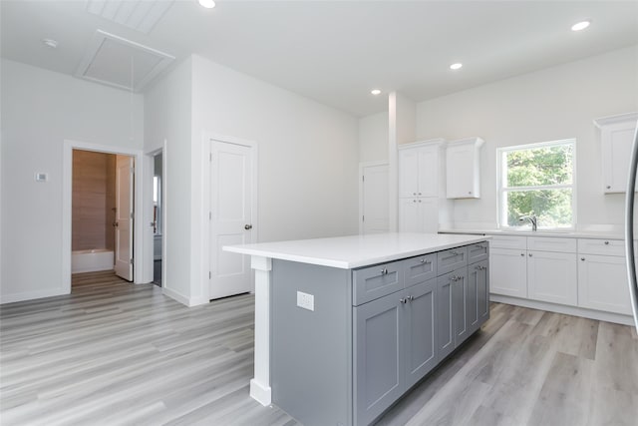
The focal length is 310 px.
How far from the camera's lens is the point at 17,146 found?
3.87 metres

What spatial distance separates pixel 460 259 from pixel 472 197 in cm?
231

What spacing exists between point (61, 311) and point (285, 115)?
3.70 m

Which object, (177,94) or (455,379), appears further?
(177,94)

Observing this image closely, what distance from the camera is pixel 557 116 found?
12.8ft

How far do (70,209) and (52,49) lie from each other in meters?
1.96

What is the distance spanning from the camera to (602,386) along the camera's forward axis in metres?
1.98

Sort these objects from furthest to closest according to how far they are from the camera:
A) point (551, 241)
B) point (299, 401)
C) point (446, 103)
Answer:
1. point (446, 103)
2. point (551, 241)
3. point (299, 401)

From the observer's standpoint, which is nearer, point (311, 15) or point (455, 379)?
point (455, 379)

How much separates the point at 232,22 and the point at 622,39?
13.4 feet

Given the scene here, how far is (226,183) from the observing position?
4.03 meters

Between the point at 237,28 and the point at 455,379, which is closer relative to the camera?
the point at 455,379

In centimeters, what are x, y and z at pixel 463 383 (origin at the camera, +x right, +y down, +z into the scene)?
(92, 109, 201)

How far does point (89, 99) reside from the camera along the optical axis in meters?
4.41

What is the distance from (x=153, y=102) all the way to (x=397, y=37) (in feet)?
11.4

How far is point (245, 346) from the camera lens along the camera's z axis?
8.41ft

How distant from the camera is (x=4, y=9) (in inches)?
112

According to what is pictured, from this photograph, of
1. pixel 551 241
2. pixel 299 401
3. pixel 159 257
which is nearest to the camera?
pixel 299 401

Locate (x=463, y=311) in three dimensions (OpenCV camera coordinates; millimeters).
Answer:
(1112, 762, 2422)

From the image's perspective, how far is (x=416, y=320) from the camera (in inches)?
72.7

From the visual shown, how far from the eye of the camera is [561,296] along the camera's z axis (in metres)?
3.45

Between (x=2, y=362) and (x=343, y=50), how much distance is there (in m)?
4.15

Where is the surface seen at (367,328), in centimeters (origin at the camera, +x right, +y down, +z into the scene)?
(23, 55, 150)
